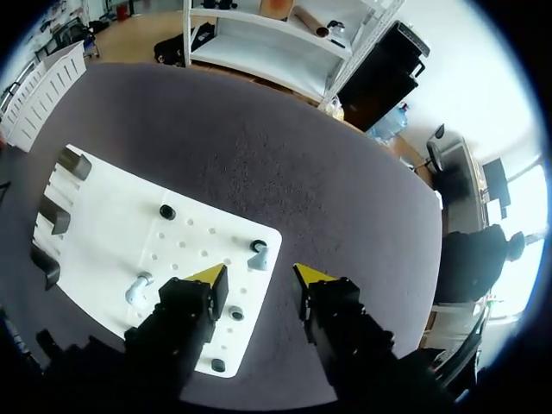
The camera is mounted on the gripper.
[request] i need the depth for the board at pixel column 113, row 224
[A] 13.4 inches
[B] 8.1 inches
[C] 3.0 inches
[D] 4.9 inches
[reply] D
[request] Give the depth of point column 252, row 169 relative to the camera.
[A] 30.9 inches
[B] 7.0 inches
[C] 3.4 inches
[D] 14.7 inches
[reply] B
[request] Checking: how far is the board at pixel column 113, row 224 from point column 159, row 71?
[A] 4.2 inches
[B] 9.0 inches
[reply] B
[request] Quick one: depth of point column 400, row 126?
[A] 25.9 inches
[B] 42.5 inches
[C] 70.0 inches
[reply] B
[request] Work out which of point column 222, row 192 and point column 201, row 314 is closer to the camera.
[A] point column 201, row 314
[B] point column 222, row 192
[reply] A
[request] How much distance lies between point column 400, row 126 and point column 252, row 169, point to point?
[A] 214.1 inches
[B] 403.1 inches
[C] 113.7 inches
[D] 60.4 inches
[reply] D
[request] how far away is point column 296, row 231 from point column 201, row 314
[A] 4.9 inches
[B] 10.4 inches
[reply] A
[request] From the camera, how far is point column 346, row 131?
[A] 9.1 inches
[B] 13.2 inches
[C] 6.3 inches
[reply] A
